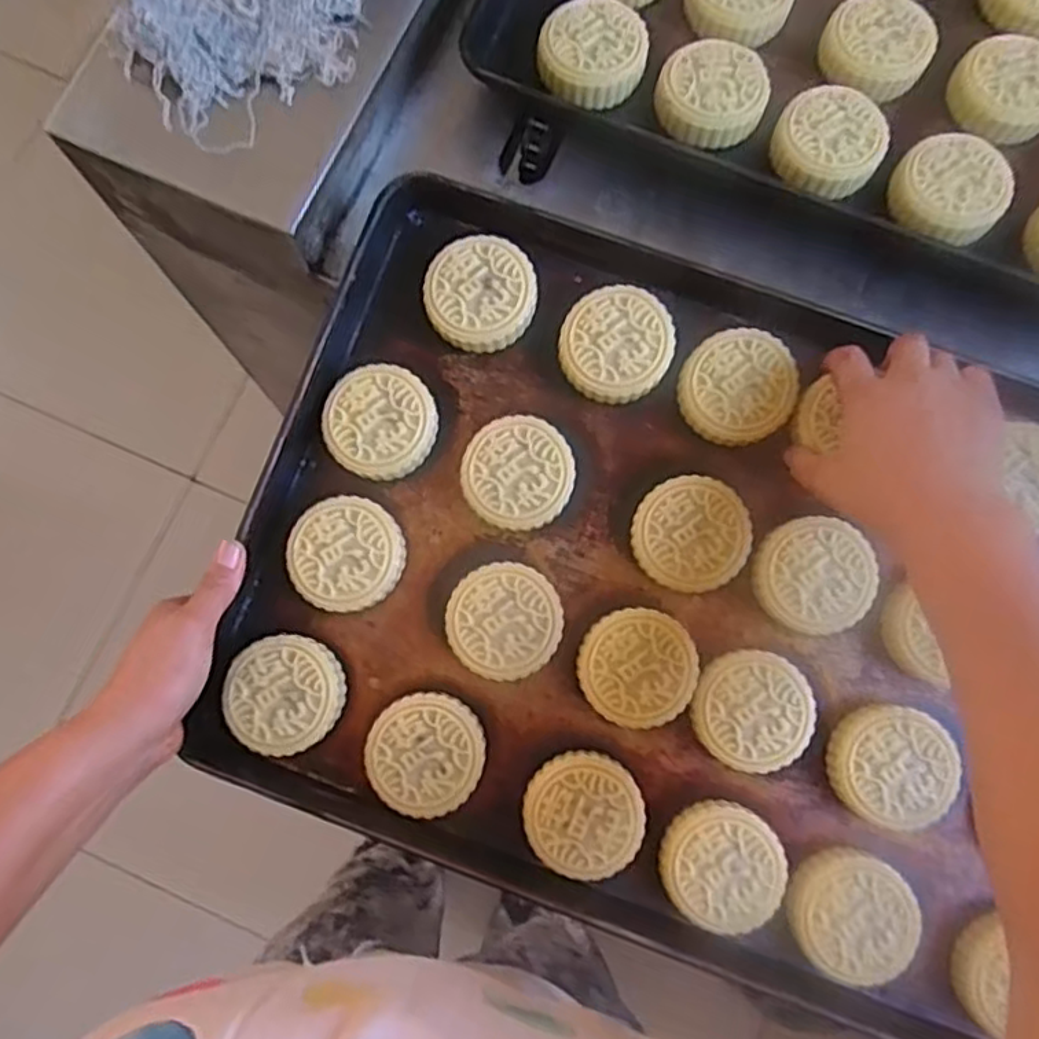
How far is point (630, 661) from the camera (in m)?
0.474
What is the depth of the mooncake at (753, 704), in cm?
48.6
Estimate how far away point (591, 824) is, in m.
0.469
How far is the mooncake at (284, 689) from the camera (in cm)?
48.4
